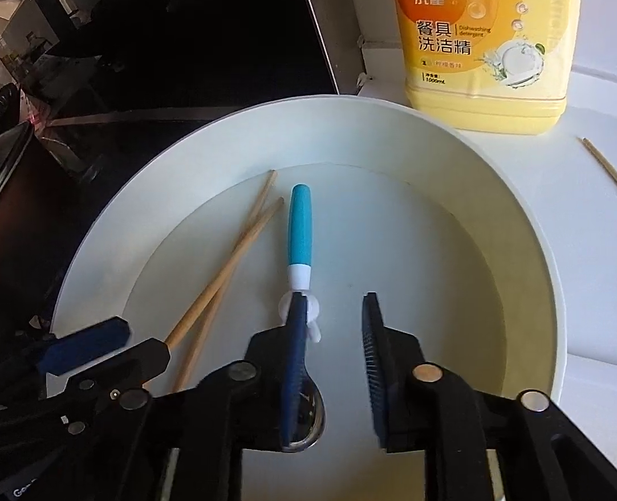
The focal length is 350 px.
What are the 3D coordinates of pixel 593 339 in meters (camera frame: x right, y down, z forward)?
(0.170, 0.058, 0.155)

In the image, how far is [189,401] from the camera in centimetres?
7.2

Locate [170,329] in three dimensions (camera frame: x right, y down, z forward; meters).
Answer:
(-0.096, 0.055, 0.226)

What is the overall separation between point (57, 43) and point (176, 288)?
512mm

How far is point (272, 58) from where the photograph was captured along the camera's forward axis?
292mm

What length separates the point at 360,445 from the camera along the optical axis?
0.516ft

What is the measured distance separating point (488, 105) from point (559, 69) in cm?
6.6

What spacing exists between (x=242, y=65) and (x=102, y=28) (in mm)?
230

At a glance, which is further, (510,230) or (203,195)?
(203,195)

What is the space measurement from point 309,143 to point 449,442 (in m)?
0.222

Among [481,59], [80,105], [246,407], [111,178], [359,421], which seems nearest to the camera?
[246,407]

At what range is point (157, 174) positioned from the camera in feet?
0.803

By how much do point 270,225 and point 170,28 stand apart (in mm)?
255

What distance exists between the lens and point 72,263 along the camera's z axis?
0.686ft

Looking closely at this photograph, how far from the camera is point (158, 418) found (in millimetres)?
73

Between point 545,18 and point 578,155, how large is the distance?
0.124 meters

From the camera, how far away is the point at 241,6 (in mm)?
247

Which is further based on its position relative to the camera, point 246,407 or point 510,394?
point 510,394

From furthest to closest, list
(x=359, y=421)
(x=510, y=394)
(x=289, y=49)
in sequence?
(x=289, y=49) > (x=359, y=421) > (x=510, y=394)

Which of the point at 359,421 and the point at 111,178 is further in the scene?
the point at 111,178

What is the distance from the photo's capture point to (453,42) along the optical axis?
0.639 ft

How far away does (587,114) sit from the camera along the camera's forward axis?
0.769ft

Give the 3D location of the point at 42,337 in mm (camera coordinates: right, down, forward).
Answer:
(-140, 48, 141)
